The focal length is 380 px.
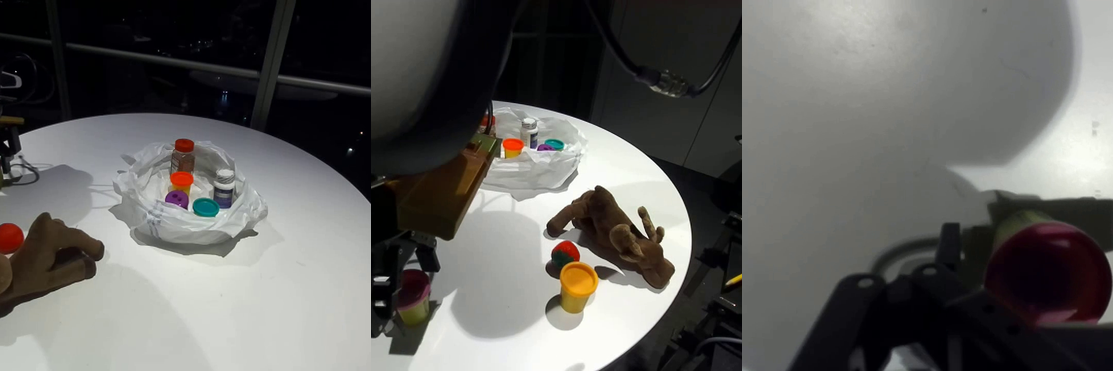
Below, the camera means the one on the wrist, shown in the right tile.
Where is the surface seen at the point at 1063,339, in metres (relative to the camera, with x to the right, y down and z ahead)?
(0.032, 0.037, 0.086)

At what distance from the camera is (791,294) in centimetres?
22.1

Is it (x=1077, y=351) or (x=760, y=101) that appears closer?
(x=1077, y=351)

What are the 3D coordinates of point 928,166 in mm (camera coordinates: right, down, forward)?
(1, -10, 199)

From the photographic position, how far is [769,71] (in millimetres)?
199

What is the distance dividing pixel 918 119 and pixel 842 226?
2.77 inches

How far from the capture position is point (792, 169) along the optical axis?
0.207 meters

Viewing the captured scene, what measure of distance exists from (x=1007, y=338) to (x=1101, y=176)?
0.449 feet

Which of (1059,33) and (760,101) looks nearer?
(1059,33)

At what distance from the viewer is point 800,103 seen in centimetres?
20.1

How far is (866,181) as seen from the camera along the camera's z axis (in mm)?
204

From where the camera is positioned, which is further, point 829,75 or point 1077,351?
point 829,75

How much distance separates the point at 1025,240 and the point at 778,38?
6.01 inches

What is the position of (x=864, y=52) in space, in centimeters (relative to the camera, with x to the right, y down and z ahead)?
(-3.0, -6.5, 19.2)

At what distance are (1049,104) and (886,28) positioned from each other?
88 millimetres

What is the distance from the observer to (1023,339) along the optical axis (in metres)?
0.080

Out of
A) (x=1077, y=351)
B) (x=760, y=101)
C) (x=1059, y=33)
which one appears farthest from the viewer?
(x=760, y=101)

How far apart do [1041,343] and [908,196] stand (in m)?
0.134

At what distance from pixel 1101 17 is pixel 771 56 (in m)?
0.163

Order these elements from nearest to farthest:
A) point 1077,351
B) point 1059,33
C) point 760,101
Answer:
point 1077,351 → point 1059,33 → point 760,101

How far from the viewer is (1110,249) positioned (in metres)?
0.196

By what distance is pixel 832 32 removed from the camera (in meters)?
0.192

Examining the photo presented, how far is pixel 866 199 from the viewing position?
8.12 inches
